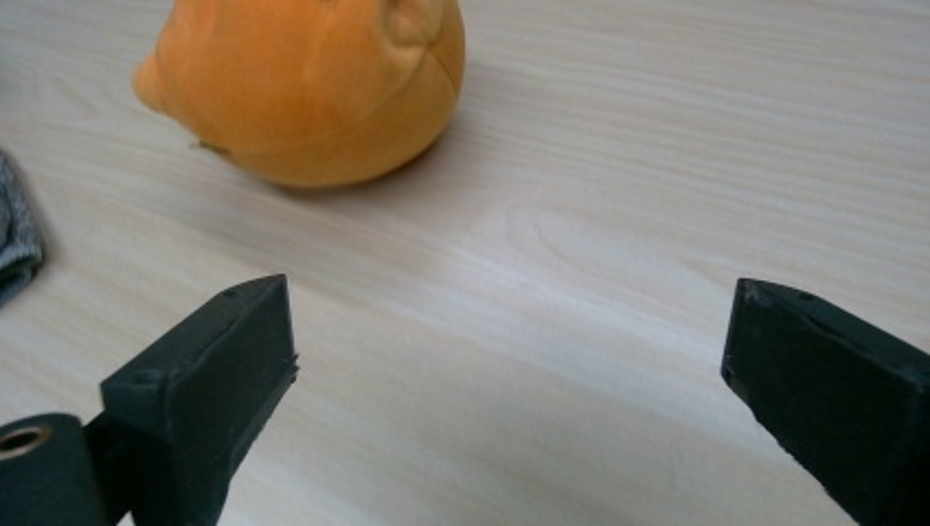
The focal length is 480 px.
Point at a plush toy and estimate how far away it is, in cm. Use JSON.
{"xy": [312, 84], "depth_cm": 17.8}
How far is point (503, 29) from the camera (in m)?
0.310
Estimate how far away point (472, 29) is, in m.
0.313
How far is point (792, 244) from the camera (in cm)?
20.7
